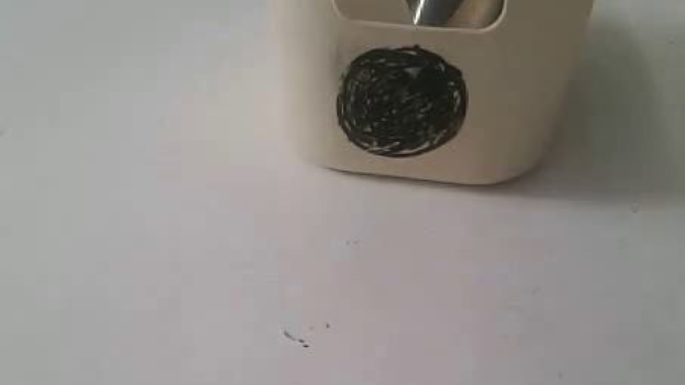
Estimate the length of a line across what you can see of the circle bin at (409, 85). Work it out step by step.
Physical span ≈ 14.7 cm
Edges: (283, 77), (567, 77)
Apparent span = 567 - 283 = 284 px
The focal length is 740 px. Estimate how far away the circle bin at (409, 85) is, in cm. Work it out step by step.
Depth = focal length · physical span / apparent span = 740 · 14.7 / 284 = 38.3 cm
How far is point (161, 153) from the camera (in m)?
0.45
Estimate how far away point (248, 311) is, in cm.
34.6
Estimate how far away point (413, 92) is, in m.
0.38
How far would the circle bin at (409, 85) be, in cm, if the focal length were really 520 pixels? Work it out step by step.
Depth = focal length · physical span / apparent span = 520 · 14.7 / 284 = 26.9 cm
